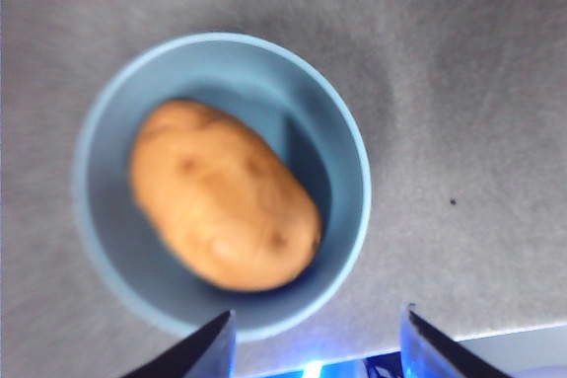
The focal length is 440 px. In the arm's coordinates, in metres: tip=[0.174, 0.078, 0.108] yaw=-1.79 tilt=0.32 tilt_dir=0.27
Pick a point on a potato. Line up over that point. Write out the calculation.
Potato: pixel (225, 209)
Spot straight below the gripper: (340, 288)
Error right in the picture ≈ -0.046 m
Error up in the picture ≈ 0.032 m
Picture right, in the arm's axes = (cos(yaw), sin(yaw)) = (cos(-1.79), sin(-1.79)) = (-0.217, -0.976)
Picture up, in the arm's axes = (-sin(yaw), cos(yaw)) = (0.976, -0.217)
Move = error right × picture right + error up × picture up = -0.046 × (-0.217, -0.976) + 0.032 × (0.976, -0.217) = (0.041, 0.038) m
Target = tip + move = (0.174, 0.078) + (0.041, 0.038) = (0.215, 0.116) m
Length of the move = √(0.041² + 0.038²) = 0.056 m
Already lined up (within 0.02 m)? 0.056 ≥ 0.02, so no
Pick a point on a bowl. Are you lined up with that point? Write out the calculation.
Bowl: pixel (303, 133)
Spot straight below the gripper: (340, 288)
Error right in the picture ≈ -0.024 m
Error up in the picture ≈ 0.068 m
Picture right, in the arm's axes = (cos(yaw), sin(yaw)) = (cos(-1.79), sin(-1.79)) = (-0.217, -0.976)
Picture up, in the arm's axes = (-sin(yaw), cos(yaw)) = (0.976, -0.217)
Move = error right × picture right + error up × picture up = -0.024 × (-0.217, -0.976) + 0.068 × (0.976, -0.217) = (0.072, 0.009) m
Target = tip + move = (0.174, 0.078) + (0.072, 0.009) = (0.246, 0.087) m
Length of the move = √(0.072² + 0.009²) = 0.073 m
Lined up (within 0.02 m)? 0.073 ≥ 0.02, so no
